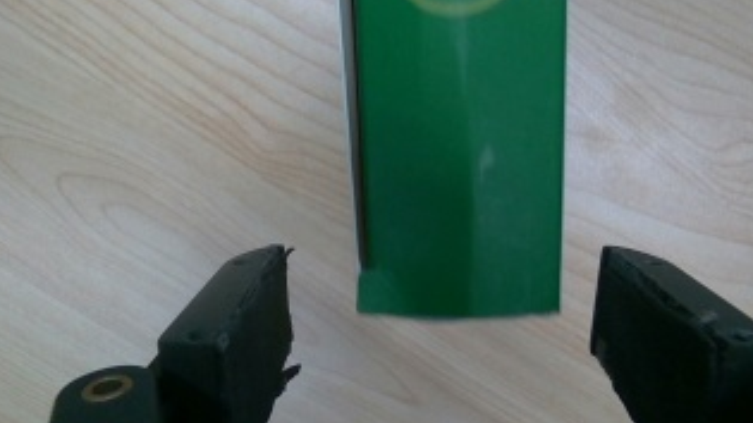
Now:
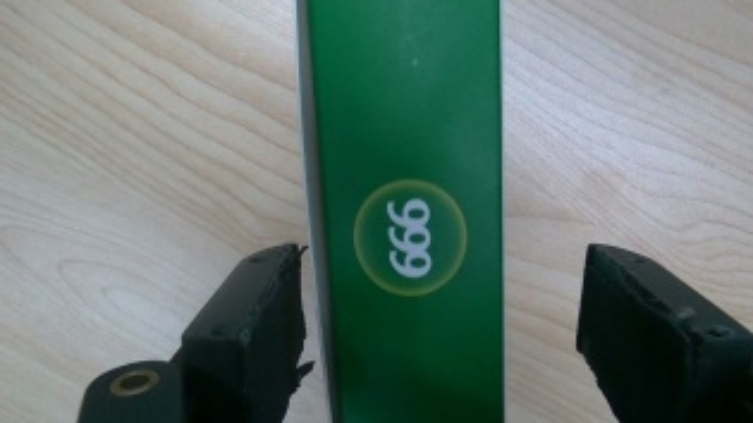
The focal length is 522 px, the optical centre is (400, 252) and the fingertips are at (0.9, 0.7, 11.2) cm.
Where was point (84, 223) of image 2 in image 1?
[85, 133]
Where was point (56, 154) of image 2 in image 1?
[57, 58]
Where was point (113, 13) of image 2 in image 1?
out of view
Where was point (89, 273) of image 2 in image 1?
[88, 188]
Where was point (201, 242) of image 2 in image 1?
[207, 156]
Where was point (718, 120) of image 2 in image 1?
out of view
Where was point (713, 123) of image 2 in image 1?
out of view
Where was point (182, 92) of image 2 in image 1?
out of view
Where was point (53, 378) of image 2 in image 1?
[48, 301]
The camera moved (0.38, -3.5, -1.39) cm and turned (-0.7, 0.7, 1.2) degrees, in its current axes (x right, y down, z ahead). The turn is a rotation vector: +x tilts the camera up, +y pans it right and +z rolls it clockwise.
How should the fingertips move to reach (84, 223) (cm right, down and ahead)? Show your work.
In image 1: (85, 133)
Lens distortion: small
With the camera's turn undone = (85, 133) rotated by (0.7, -0.7, -1.2) degrees = (73, 132)
Disparity in y = 132 − 223 = -91 px
Pixels from centre = 132 − 252 = -120 px
Depth = (focal length × move down − pixels from centre × move ahead) ÷ disparity = (522 × (-3.5) − (-120) × (-1.39)) ÷ (-91) = (-1827 − 166.8) ÷ (-91) = -1993.8 ÷ (-91) = 21.9 cm
Right of the camera = (x − centre x) × depth ÷ focal length = (84 − 400) × 21.9 ÷ 522 = -13.3 cm
Down from the camera = (y − centre y) × depth ÷ focal length = (223 − 252) × 21.9 ÷ 522 = -1.2 cm
Offset = (right, down, depth) − fingertips = (-13.3, -1.2, 21.9) − (0.9, 0.7, 11.2) = (-14.2, -1.9, 10.7) cm
Is that point where the fingertips would close? no
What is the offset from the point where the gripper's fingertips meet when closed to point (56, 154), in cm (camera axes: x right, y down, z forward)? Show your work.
In image 1: (57, 58)
Lens distortion: small
With the camera's turn undone = (57, 58) rotated by (0.7, -0.7, -1.2) degrees = (42, 56)
Disparity in y = 56 − 154 = -98 px
Pixels from centre = 56 − 252 = -196 px
Depth = (focal length × move down − pixels from centre × move ahead) ÷ disparity = (522 × (-3.5) − (-196) × (-1.39)) ÷ (-98) = (-1827 − 272.44) ÷ (-98) = -2099.44 ÷ (-98) = 21.4 cm
Right of the camera ≈ -14.3 cm
Down from the camera ≈ -4.1 cm
Offset = (right, down, depth) − fingertips = (-14.3, -4.1, 21.4) − (0.9, 0.7, 11.2) = (-15.2, -4.8, 10.2) cm
Is that point where the fingertips would close? no
